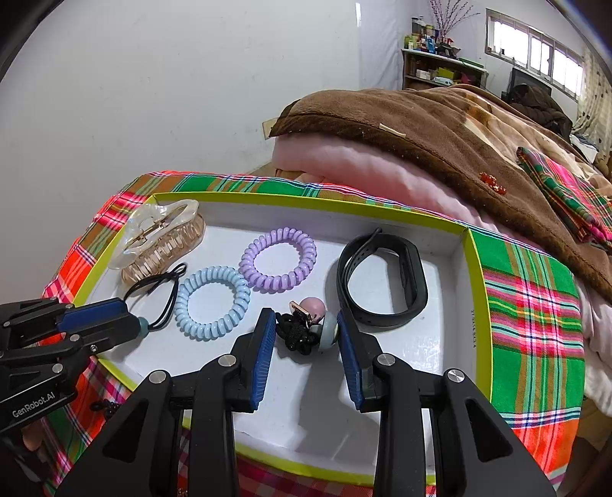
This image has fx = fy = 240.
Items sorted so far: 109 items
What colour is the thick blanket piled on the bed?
Brown
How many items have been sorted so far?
109 items have been sorted so far.
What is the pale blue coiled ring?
It is a spiral hair tie.
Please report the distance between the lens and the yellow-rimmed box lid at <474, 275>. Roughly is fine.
Roughly 0.11 meters.
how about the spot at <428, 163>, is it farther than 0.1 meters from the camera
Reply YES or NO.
YES.
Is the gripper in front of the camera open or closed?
Partly open
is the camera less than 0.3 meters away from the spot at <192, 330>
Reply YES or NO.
YES.
